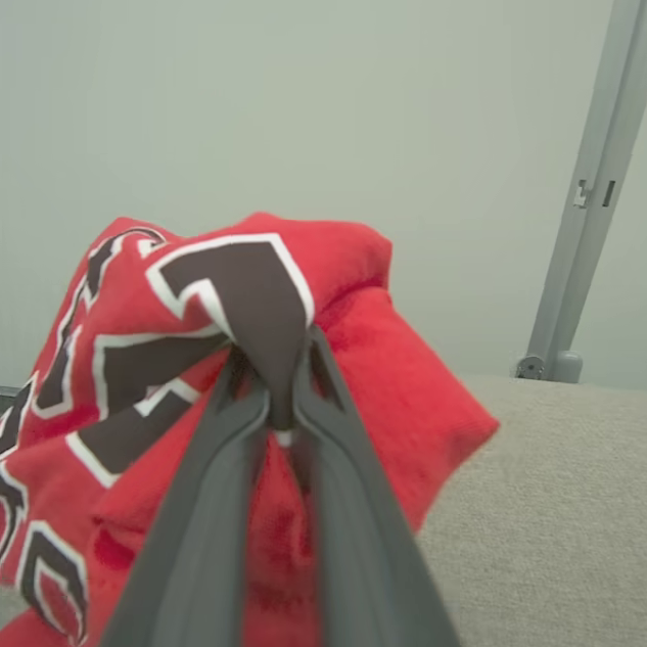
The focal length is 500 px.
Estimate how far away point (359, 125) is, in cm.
65.4
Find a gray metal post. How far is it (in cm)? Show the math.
Pixel: (606, 158)
Opposite edges: (576, 161), (625, 174)
Apparent size = sqrt((625 - 576)**2 + (174 - 161)**2) = 51 px
Actual size ~ 6.8 cm
Distance = focal length * actual size / apparent size = 500 * 6.8 / 51 = 66.7 cm
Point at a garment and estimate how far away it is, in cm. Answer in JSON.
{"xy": [275, 268], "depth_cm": 9.6}
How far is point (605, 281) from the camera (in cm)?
69.7
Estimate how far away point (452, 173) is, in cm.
66.1
